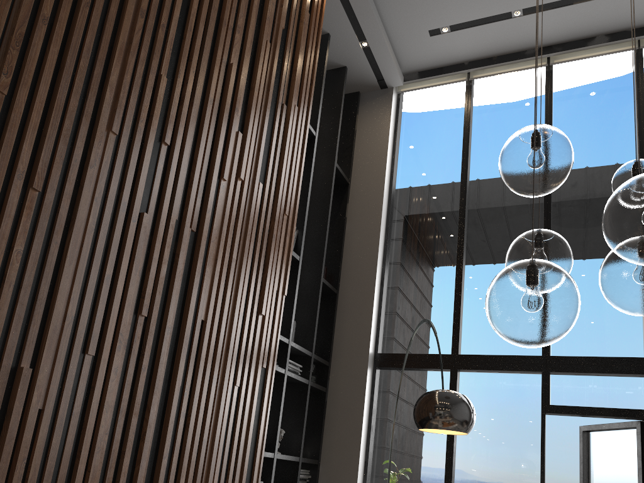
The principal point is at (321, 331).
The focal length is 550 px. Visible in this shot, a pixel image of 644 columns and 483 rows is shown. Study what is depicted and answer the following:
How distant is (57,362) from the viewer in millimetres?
2575

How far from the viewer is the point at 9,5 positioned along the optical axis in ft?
7.74

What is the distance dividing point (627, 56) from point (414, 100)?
2291 millimetres

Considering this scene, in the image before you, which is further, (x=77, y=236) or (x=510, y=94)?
(x=510, y=94)

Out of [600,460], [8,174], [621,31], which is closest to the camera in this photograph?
[8,174]

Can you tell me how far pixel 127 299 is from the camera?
2971mm

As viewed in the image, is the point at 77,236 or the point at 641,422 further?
the point at 641,422

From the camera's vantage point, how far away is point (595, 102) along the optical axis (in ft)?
19.1

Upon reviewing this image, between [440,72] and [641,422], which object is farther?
[440,72]

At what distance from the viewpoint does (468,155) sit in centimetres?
612

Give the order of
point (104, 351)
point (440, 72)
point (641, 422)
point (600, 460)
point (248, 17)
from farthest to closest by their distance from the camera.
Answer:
point (440, 72)
point (600, 460)
point (641, 422)
point (248, 17)
point (104, 351)

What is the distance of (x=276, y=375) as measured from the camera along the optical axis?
500 cm

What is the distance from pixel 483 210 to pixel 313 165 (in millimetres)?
1934

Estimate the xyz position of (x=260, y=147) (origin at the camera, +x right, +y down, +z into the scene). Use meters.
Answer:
(-0.48, -1.42, 4.24)

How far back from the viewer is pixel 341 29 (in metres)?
5.82

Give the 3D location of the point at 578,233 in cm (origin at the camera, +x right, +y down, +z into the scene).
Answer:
(257, -98, 551)

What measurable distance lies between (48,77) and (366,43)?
436 centimetres

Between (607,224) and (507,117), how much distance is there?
5.38 meters

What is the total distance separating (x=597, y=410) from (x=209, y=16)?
4.45 meters

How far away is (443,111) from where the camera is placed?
21.4ft

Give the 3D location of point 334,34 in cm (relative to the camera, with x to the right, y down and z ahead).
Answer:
(13, -317, 590)

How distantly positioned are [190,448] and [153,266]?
1176 millimetres

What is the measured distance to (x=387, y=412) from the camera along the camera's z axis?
580 centimetres
